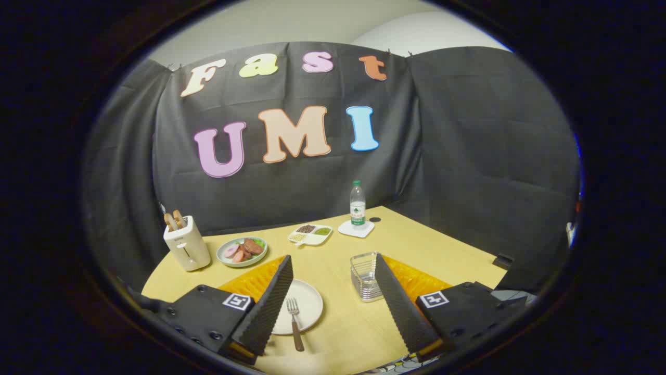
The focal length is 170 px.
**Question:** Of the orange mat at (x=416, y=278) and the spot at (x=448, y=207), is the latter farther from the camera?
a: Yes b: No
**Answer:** a

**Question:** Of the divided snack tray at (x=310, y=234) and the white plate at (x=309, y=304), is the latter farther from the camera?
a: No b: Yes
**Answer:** a

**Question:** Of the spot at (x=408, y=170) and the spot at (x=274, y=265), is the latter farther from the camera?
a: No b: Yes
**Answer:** a

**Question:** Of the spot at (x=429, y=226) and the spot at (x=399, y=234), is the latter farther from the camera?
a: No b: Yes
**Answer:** a

